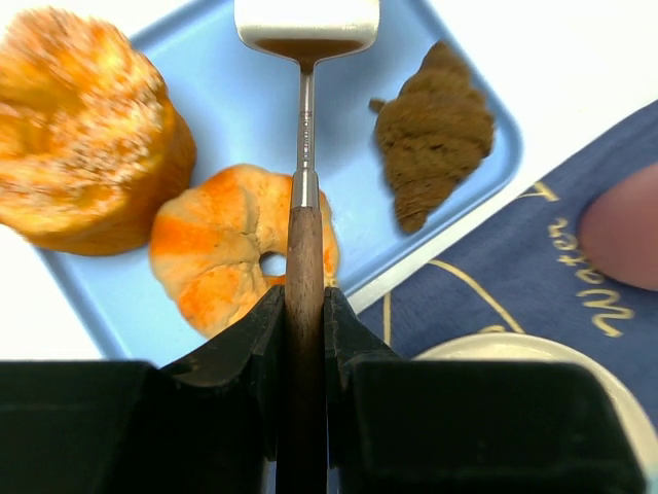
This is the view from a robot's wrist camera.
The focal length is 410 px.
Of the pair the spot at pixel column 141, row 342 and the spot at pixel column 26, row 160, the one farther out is the spot at pixel column 141, row 342.
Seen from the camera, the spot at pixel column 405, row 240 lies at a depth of 26.7 cm.
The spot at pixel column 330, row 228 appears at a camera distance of 25.6 cm.
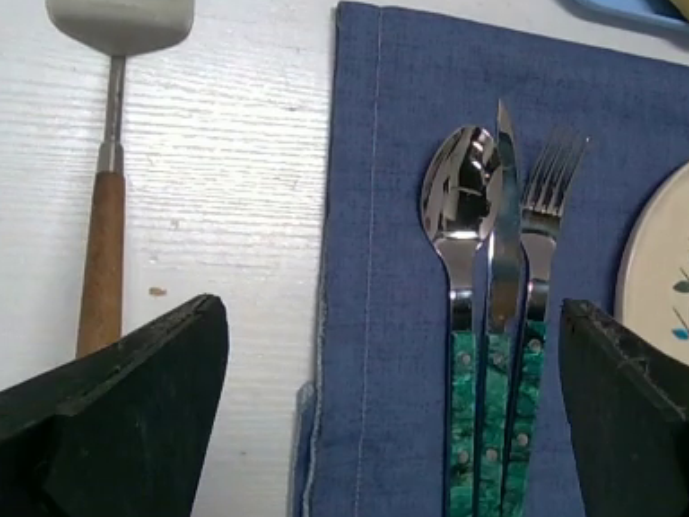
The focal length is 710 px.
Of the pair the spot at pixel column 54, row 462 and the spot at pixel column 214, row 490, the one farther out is the spot at pixel column 214, row 490.
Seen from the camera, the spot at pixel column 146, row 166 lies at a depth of 30.9 cm.
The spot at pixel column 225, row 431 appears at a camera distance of 31.2 cm.
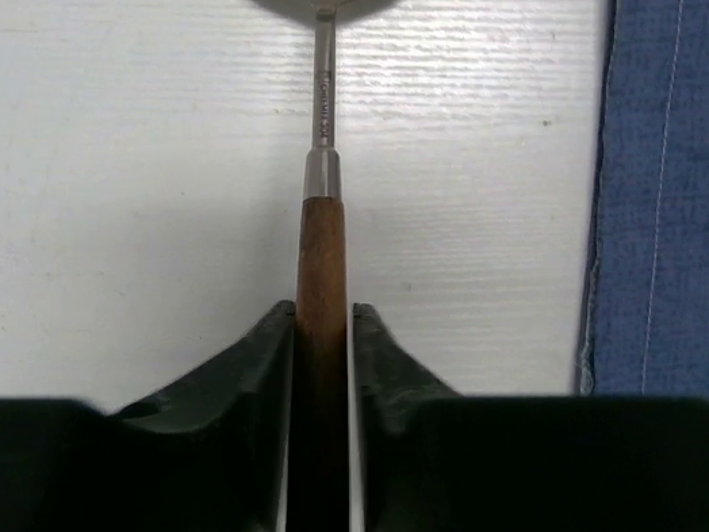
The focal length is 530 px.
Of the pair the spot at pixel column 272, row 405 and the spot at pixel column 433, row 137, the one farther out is the spot at pixel column 433, row 137.
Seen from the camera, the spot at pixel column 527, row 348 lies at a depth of 19.9 cm.
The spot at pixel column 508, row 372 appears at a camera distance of 20.1 cm.
